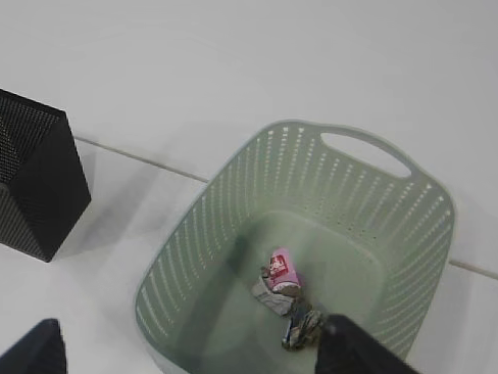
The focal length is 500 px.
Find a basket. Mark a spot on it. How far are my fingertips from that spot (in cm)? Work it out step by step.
Where the fingertips would meet: pixel (187, 330), depth: about 12.1 cm
Basket: pixel (366, 232), depth: about 40.8 cm
Forward = object depth - fingertip depth = 40.8 - 12.1 = 28.7 cm
Right of the fingertips: about 14.3 cm
Down from the fingertips: about -2.0 cm
Distance = sqrt(forward^2 + right^2 + down^2) = sqrt(28.7^2 + 14.3^2 + (-2.0)^2) = 32.1 cm
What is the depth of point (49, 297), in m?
0.40
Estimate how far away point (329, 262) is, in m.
0.41
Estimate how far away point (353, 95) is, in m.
0.51
